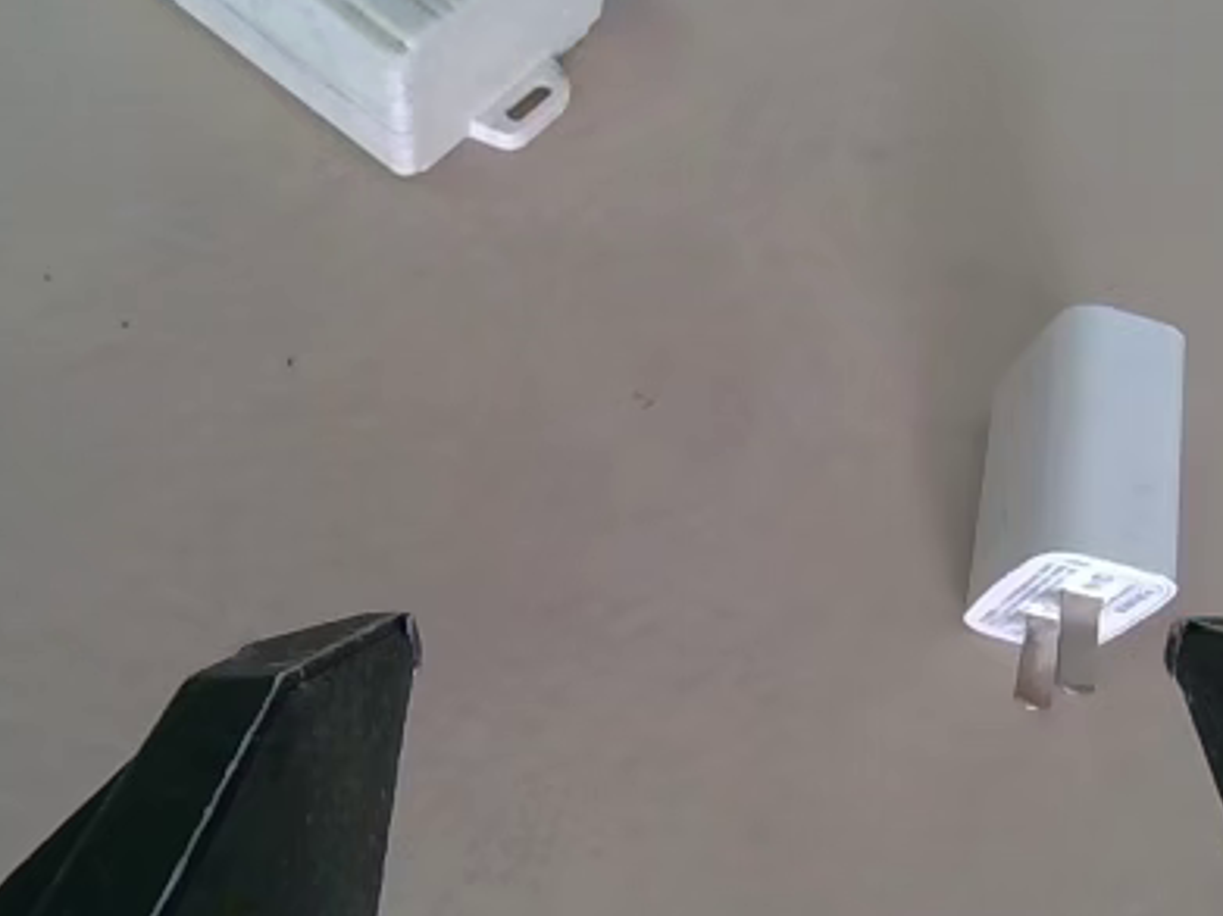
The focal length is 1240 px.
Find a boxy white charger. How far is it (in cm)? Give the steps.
Pixel: (1077, 517)
Opposite edges: (1061, 689), (1103, 307)
Apparent span = √((1103 - 1061)² + (689 - 307)²) = 384 px
Physical span ≈ 6.6 cm
Distance = focal length × physical span / apparent span = 1240 × 6.6 / 384 = 21.3 cm
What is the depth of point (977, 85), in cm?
27.6
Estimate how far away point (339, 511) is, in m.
0.210
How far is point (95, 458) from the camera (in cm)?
20.4
